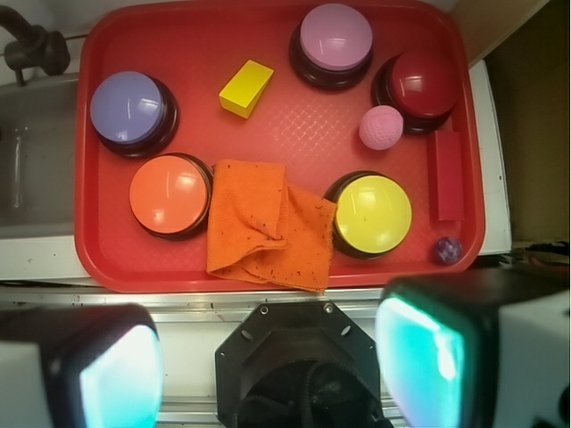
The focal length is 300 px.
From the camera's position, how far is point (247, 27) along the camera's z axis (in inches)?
12.13

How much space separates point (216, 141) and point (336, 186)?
128mm

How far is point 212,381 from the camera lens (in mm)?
281

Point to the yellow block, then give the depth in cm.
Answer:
[245,87], 28.5 cm

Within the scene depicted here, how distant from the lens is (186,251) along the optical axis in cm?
28.9

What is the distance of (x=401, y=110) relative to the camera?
28.1 cm

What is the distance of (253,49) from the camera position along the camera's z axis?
306mm

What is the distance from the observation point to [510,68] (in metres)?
0.295

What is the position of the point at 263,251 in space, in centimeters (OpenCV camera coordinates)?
(-0.7, 3.0, 26.9)

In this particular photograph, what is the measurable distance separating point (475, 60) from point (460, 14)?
0.181 feet

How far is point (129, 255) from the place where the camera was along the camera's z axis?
288mm

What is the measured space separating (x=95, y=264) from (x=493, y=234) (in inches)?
16.20

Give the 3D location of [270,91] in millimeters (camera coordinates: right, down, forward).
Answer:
(0, -131, 302)

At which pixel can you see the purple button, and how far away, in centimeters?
[129,110], 27.0 centimeters

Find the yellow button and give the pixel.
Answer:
(372,212)

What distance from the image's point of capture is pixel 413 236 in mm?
294

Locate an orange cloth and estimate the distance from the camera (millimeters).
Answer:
[263,227], 262 millimeters

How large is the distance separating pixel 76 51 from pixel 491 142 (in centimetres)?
47.5

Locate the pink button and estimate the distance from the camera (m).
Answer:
(334,40), 0.272 m
